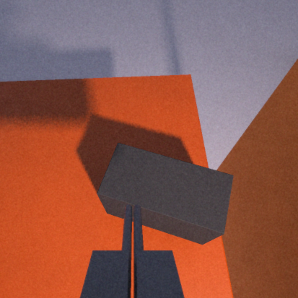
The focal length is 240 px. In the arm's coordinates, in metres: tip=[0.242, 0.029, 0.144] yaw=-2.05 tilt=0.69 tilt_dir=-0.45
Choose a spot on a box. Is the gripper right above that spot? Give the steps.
Box: pixel (167, 193)
Where the gripper would land if it went straight down: (136, 246)
Error right in the picture ≈ 0.034 m
Error up in the picture ≈ 0.041 m
Picture right, in the arm's axes = (cos(yaw), sin(yaw)) = (cos(-2.05), sin(-2.05)) = (-0.461, -0.887)
Picture up, in the arm's axes = (-sin(yaw), cos(yaw)) = (0.887, -0.461)
Move = error right * picture right + error up * picture up = 0.034 * (-0.461, -0.887) + 0.041 * (0.887, -0.461) = (0.021, -0.049) m
New position = tip + move = (0.242, 0.029) + (0.021, -0.049) = (0.263, -0.020) m
Length of the move = sqrt(0.021^2 + (-0.049)^2) = 0.053 m
Lined up (within 0.02 m)? 0.053 >= 0.02, so no
